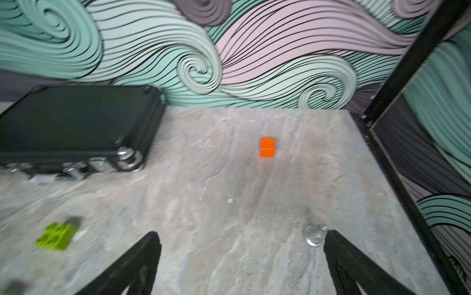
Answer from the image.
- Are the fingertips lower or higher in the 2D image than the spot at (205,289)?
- The fingertips are higher in the 2D image.
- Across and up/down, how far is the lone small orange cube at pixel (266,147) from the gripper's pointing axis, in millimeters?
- To line the gripper up with the lone small orange cube at pixel (266,147) in its own frame, it should move 54 millimeters right and 71 millimeters down.
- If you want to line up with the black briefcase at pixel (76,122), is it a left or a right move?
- left
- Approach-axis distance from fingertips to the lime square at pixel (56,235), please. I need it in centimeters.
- Looks like 10.1 centimeters.
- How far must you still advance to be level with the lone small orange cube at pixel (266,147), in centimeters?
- The lone small orange cube at pixel (266,147) is 24.8 centimeters ahead.
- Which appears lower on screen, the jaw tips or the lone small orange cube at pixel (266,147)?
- In the picture, the jaw tips appear lower than the lone small orange cube at pixel (266,147).
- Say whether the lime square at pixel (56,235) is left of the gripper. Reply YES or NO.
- YES
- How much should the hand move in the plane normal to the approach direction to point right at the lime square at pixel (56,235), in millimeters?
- The in-plane displacement from the gripper axis to the lime square at pixel (56,235) amounts to 276 millimeters left and 135 millimeters down.
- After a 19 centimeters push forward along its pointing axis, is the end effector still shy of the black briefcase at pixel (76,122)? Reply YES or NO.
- YES
